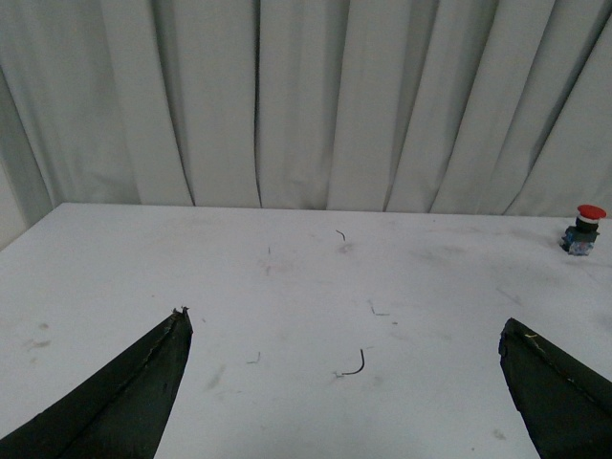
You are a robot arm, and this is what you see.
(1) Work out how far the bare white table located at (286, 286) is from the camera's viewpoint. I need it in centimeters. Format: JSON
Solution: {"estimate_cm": 51.8}
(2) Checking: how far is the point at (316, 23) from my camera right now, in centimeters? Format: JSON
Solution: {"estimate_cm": 51.2}
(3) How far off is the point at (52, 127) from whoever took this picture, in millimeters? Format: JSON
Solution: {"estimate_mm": 605}
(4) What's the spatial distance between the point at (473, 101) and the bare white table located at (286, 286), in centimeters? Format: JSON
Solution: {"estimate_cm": 39.2}
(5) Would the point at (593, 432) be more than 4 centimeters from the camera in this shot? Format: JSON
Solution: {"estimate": true}
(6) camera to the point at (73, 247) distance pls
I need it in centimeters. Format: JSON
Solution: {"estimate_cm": 57.9}
